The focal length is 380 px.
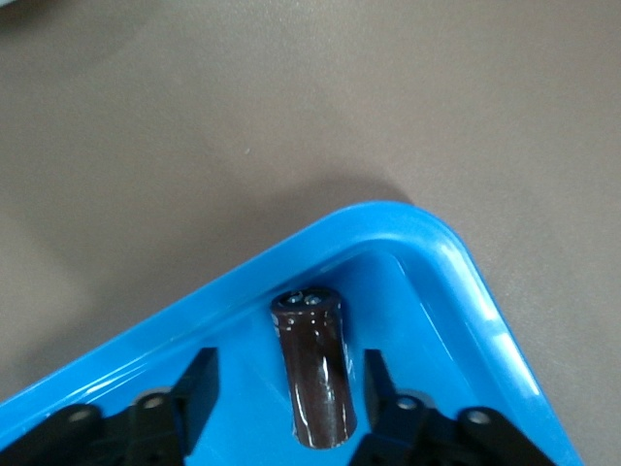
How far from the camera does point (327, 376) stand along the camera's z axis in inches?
5.78

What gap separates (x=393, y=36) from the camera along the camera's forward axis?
0.148 meters

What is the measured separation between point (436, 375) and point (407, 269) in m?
0.054

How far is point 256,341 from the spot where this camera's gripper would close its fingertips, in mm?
25

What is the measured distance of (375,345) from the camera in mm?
173

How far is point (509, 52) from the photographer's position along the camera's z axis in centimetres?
14.6

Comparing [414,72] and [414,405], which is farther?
[414,72]

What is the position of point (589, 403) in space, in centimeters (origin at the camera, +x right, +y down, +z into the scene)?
(12.8, 7.7, 17.3)

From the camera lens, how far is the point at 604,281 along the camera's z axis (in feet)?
0.529

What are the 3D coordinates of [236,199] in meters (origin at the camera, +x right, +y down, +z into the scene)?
(-0.034, -0.017, 0.167)

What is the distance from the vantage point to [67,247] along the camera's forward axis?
0.178m

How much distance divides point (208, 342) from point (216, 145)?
9.1cm

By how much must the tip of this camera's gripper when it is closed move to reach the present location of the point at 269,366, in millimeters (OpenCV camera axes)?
(-11, -1, 15)

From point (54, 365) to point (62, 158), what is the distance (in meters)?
0.106

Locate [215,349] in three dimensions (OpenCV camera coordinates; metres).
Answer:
(-0.042, 0.048, 0.161)

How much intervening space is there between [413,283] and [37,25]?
19.5 centimetres

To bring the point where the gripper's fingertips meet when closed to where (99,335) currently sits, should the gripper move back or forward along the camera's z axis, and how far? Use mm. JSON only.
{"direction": "forward", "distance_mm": 22}

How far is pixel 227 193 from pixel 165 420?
0.095 meters

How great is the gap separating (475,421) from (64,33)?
8.30 inches

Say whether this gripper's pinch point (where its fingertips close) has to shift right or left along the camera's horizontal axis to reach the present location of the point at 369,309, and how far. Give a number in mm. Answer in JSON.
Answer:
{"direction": "right", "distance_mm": 35}

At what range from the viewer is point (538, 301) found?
165 mm

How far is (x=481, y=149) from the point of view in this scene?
0.155 m

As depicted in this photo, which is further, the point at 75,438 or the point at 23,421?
the point at 23,421

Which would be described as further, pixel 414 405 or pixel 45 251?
pixel 45 251

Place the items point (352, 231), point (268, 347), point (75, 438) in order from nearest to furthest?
point (75, 438) → point (352, 231) → point (268, 347)

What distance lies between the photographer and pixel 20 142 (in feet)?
0.556

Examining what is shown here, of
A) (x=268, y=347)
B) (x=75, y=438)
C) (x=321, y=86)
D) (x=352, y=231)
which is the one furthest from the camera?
(x=268, y=347)
